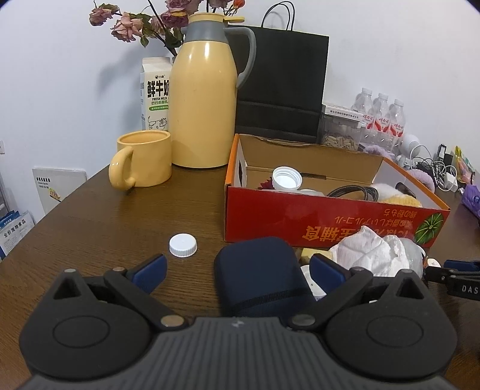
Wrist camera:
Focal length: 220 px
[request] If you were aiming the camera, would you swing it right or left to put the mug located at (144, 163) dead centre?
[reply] Left
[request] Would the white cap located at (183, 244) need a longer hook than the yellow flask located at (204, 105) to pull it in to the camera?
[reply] No
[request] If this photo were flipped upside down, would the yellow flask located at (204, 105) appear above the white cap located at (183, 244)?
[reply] No
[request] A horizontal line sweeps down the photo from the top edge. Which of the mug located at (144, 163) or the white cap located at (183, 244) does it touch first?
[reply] The mug
